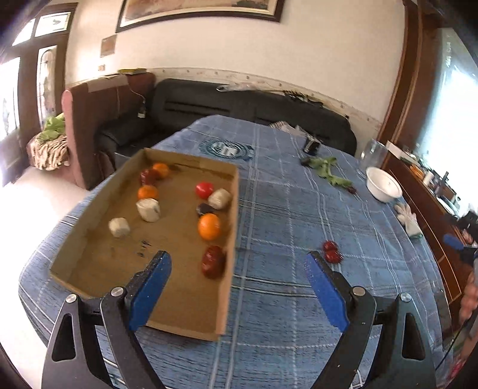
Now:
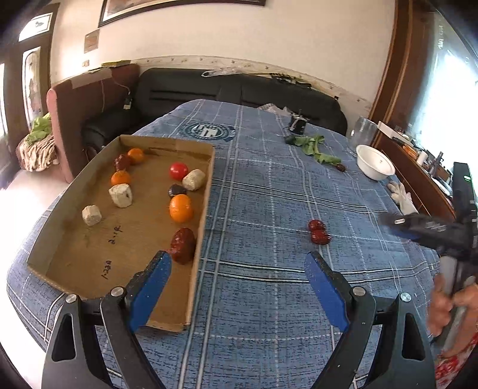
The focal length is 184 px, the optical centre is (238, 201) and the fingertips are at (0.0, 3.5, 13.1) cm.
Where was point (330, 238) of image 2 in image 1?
[342, 257]
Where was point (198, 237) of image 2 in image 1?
[226, 255]
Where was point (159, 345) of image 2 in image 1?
[190, 353]
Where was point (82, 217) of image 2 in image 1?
[109, 228]
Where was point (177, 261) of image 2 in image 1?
[207, 276]
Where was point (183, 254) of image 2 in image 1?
[213, 270]
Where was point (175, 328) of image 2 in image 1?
[207, 337]
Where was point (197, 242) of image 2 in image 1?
[225, 259]
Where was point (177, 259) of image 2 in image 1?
[208, 275]
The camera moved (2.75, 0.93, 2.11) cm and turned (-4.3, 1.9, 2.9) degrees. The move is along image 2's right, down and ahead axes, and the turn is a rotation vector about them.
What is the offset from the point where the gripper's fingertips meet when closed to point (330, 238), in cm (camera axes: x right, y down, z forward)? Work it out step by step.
Match in image 1: (342, 257)
Lens distortion: too large to triangulate
Estimated depth ≈ 24.4 cm
Right of the camera ≈ 13.6 cm
Down from the camera ≈ 5.4 cm
From the fingertips = (right, down, depth) - fingertips = (13.6, 5.4, 24.4) - (0.0, 3.5, 13.1) = (13.6, 1.9, 11.3) cm
Would closing now pinch that exact spot? no
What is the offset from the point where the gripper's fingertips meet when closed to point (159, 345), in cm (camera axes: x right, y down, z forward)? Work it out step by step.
Match in image 1: (190, 353)
Lens distortion: too large to triangulate
Estimated depth ≈ 11.8 cm
Right of the camera ≈ -7.2 cm
Down from the camera ≈ 13.2 cm
From the fingertips = (right, down, depth) - fingertips = (-7.2, 13.2, 11.8) - (0.0, 3.5, 13.1) = (-7.2, 9.7, -1.3) cm
Would closing now pinch that exact spot? no
